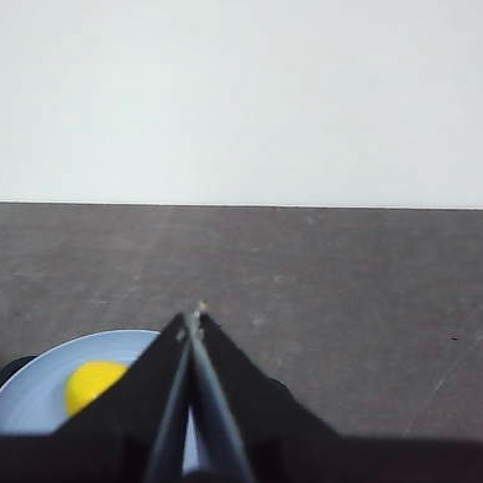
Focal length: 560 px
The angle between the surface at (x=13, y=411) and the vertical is 52 deg.
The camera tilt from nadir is 61 deg.
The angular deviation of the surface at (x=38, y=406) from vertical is 71 deg.
